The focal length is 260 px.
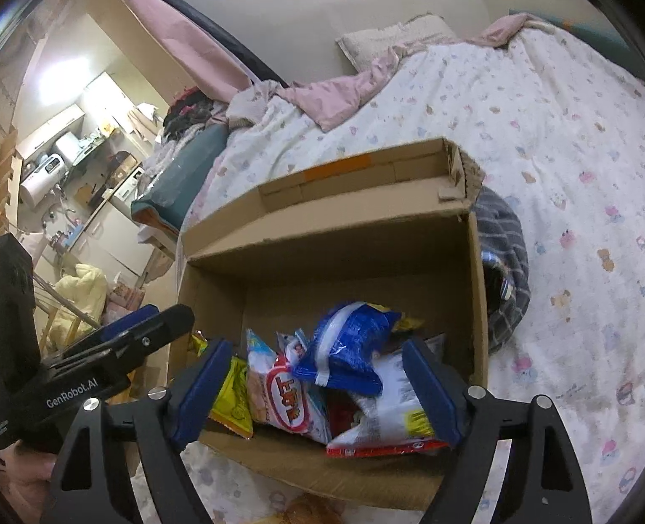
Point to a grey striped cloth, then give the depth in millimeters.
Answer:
(506, 265), 183 millimeters

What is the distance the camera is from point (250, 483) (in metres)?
0.20

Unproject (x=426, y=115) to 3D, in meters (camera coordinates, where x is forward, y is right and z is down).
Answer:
(0.439, 0.213, -0.301)

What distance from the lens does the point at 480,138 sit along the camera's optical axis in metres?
0.33

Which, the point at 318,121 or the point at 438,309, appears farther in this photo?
the point at 318,121

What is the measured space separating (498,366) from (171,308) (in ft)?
0.86

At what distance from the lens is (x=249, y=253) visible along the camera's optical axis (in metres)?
0.23

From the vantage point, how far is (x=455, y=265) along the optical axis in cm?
21.1

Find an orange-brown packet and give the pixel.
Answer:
[298,517]

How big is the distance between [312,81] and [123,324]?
5.086ft

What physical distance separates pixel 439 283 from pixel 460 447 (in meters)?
0.19

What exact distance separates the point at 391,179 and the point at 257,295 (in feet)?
0.76

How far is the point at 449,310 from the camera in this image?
0.21 metres

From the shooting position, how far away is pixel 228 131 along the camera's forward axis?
0.74 m

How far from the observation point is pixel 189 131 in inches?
27.77

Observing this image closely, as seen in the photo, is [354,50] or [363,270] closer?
[363,270]

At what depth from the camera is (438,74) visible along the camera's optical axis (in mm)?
497

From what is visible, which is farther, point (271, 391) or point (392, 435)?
point (271, 391)

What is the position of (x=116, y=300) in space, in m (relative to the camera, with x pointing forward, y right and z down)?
(1.682, -1.760, 0.311)
